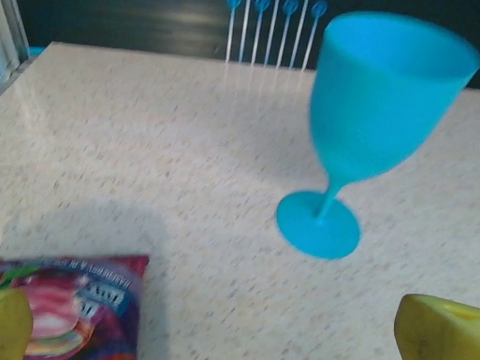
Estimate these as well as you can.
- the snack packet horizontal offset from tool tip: 0.098 m to the left.
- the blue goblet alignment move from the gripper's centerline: 0.089 m to the right, then 0.014 m up.
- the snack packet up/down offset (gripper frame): 0.101 m down.
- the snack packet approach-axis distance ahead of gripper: 0.086 m.
